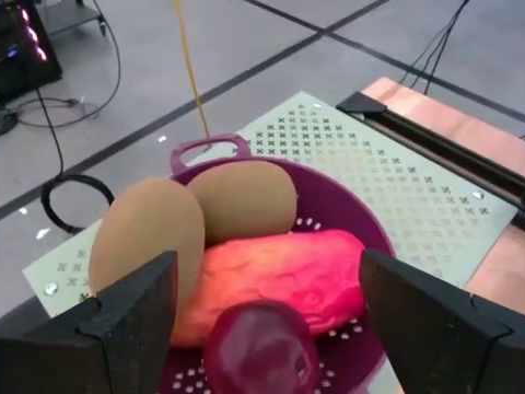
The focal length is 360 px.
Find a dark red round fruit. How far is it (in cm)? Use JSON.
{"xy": [258, 345], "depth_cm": 13.0}
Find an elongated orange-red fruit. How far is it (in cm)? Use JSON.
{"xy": [292, 273], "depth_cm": 17.2}
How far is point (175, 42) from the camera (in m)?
2.44
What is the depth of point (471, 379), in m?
0.06
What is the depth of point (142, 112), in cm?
196.3
